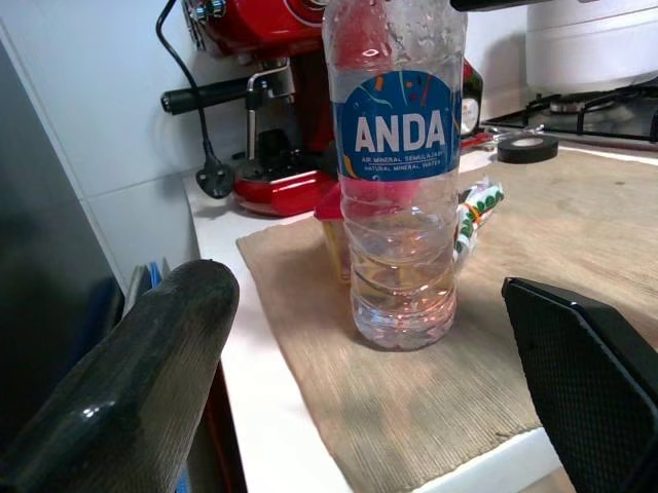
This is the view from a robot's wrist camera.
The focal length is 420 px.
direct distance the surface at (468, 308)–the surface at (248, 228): 0.293 meters
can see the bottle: true
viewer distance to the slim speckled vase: no slim speckled vase in this image
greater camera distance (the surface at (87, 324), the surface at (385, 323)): the surface at (87, 324)
